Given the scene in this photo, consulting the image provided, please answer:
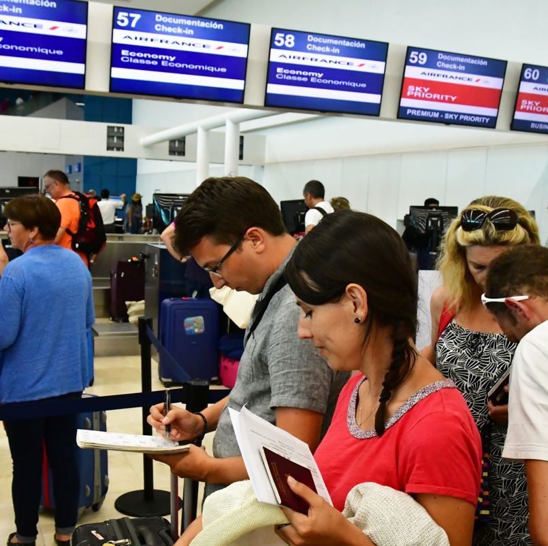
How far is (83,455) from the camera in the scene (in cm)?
380

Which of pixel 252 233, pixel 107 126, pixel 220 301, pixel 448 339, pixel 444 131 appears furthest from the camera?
pixel 107 126

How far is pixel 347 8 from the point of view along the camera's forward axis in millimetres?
12094

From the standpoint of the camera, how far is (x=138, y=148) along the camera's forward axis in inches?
579

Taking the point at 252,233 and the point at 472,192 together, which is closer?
the point at 252,233

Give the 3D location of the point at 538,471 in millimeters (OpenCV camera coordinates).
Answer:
(543, 409, 1363)

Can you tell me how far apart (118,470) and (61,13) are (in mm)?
3750

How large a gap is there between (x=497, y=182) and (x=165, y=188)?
15.0 m

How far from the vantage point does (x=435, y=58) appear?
22.4ft

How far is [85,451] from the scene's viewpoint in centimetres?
381

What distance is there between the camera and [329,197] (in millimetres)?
13695

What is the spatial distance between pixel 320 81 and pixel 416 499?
5.73 m

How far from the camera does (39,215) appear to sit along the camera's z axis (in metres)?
3.18

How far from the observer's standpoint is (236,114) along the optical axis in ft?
36.6

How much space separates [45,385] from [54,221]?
31.4 inches

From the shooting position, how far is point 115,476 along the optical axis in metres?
4.37

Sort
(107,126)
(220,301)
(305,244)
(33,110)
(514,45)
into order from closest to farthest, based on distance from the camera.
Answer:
(305,244)
(220,301)
(514,45)
(107,126)
(33,110)

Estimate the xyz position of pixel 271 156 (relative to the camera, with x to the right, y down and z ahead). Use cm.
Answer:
(-7, -287, 1633)

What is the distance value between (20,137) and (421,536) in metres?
14.5

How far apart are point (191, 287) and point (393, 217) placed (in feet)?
18.0

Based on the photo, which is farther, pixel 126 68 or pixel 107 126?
pixel 107 126

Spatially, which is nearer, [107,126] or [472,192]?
[472,192]

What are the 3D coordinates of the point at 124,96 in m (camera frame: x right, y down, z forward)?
(-1.36, -1.61, 6.05)
